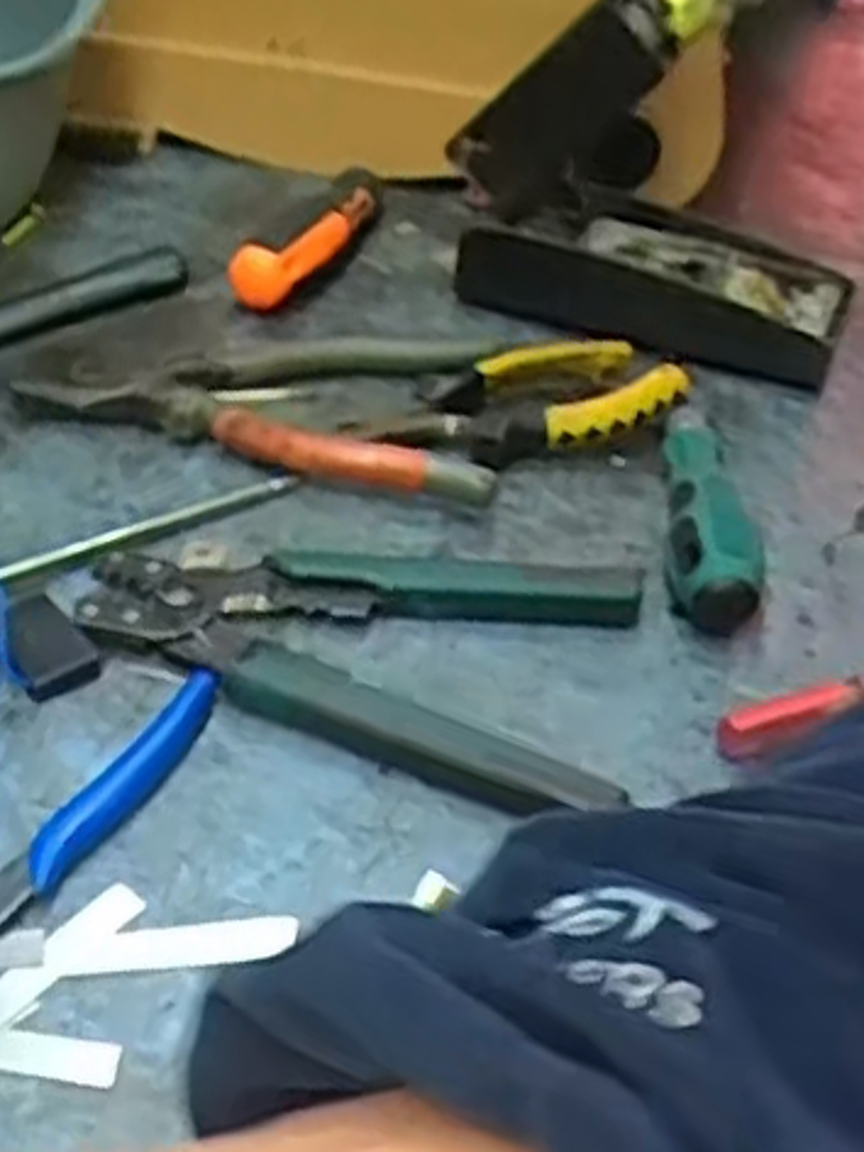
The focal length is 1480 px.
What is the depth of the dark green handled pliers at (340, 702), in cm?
47.6
